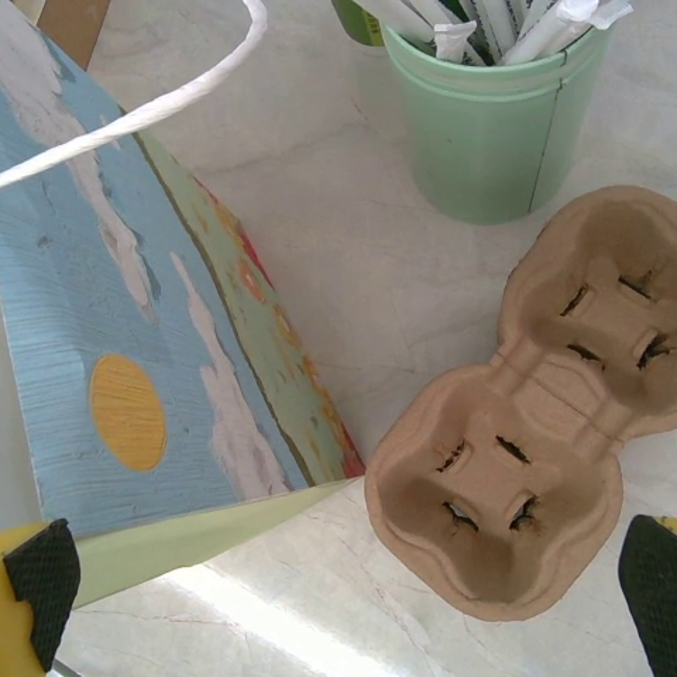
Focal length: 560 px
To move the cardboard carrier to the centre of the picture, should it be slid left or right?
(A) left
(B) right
(A)
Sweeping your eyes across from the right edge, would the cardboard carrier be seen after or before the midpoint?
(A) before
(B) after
(A)
